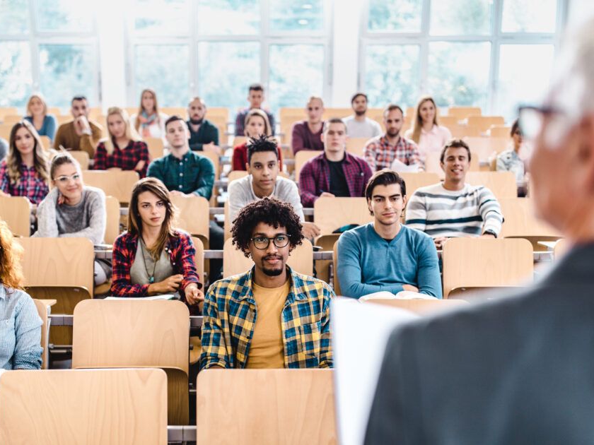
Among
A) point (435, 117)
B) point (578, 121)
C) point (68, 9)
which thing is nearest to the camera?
point (578, 121)

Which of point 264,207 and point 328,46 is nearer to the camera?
point 264,207

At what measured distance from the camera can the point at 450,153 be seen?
434 cm

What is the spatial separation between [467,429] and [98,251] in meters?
3.49

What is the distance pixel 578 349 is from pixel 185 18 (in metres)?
10.9

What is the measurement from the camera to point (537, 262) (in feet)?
12.5

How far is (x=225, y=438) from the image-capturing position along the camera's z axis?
2057mm

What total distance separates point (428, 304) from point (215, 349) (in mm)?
801

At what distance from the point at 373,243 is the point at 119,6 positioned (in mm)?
8278

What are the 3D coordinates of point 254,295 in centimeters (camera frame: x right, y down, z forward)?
(-16, 29, 276)

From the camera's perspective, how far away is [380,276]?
3426 mm

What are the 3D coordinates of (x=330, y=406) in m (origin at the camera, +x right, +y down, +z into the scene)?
(0.10, 0.54, 2.09)

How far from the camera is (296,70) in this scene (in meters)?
11.0

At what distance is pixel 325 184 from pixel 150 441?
3.44 m

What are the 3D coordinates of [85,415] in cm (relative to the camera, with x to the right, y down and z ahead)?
(-63, 57, 207)

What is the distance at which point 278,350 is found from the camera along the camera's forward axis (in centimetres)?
269

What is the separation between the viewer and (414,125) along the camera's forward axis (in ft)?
23.2

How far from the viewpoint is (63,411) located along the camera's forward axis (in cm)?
206

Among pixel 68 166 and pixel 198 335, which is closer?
pixel 198 335

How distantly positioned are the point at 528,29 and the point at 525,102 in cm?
1137

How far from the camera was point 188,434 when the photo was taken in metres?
2.15

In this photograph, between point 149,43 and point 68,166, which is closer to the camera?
point 68,166

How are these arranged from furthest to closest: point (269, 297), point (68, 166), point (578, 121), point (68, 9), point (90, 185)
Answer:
point (68, 9) → point (90, 185) → point (68, 166) → point (269, 297) → point (578, 121)
